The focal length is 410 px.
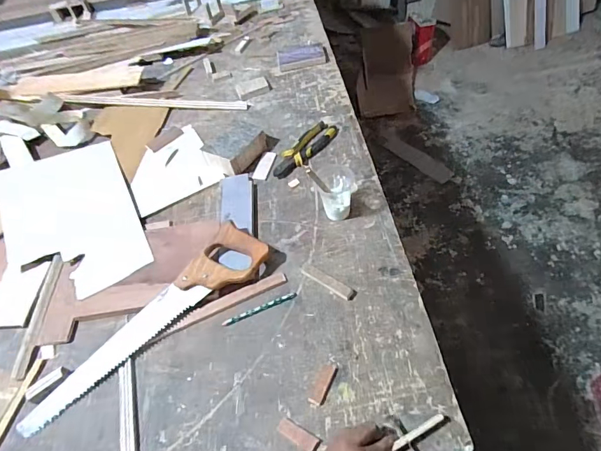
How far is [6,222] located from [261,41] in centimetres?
79.8

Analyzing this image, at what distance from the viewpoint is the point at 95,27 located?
1380 mm

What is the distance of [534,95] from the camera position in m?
2.057

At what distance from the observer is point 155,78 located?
46.35 inches

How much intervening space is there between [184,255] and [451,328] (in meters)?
1.040

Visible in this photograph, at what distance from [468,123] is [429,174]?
1.347 feet

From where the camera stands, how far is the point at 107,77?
107.7cm

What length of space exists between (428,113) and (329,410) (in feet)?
6.099

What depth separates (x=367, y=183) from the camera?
80.5cm

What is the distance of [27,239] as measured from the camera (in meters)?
0.809

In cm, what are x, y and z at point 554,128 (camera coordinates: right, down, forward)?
(124.6, -47.2, 190.1)

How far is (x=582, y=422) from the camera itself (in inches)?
46.50

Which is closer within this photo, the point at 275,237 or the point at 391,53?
the point at 275,237

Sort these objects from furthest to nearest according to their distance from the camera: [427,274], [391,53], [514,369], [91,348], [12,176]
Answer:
[391,53] > [427,274] > [514,369] > [12,176] > [91,348]

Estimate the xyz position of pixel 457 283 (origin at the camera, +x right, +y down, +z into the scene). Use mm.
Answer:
(593, 218, 1513)

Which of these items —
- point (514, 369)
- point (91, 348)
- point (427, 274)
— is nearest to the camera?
point (91, 348)

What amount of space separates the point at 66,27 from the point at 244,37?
2.154ft

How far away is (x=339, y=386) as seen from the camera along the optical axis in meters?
0.597

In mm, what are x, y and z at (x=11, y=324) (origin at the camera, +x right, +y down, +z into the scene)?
(-488, 167, 740)

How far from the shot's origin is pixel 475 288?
1.497m

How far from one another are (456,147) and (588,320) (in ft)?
3.131

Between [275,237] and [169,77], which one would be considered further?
[169,77]

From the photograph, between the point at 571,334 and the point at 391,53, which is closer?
the point at 571,334
